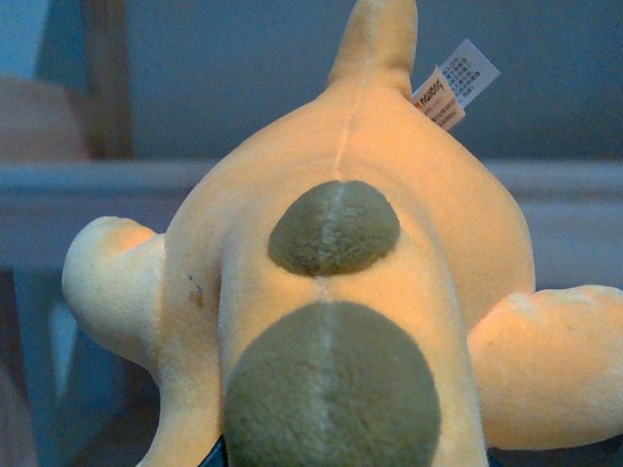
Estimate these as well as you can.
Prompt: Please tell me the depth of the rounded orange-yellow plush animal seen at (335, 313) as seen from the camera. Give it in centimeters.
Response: 6.5 centimeters.

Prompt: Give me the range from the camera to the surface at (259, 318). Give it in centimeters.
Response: 7.0 centimeters.

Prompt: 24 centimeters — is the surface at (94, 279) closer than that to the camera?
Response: Yep.

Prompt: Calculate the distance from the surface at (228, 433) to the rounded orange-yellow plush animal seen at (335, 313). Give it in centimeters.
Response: 2.3 centimeters.

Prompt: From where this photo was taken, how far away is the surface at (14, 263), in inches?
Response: 11.8 inches.

